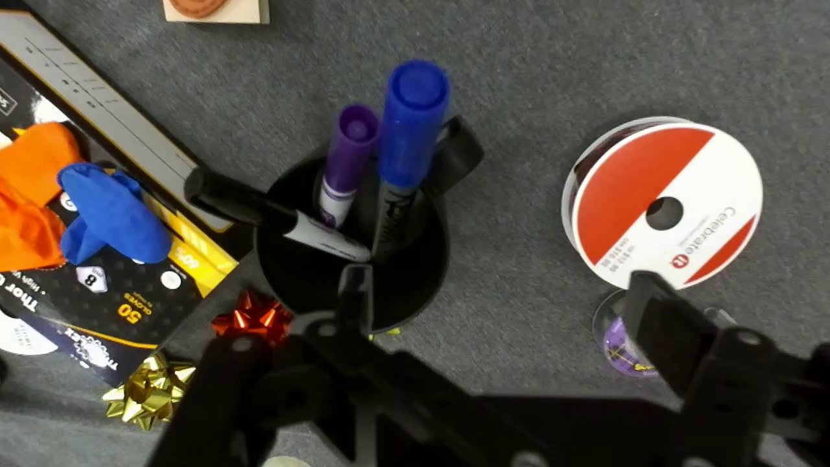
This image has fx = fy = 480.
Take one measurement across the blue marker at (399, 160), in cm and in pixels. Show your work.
Real size ≈ 1.5 cm
Edge pixels: (379, 157), (429, 165)
Size in the image = √((429 - 379)² + (165 - 157)²) = 51 px
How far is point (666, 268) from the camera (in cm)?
27.5
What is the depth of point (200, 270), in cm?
25.8
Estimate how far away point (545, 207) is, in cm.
29.3
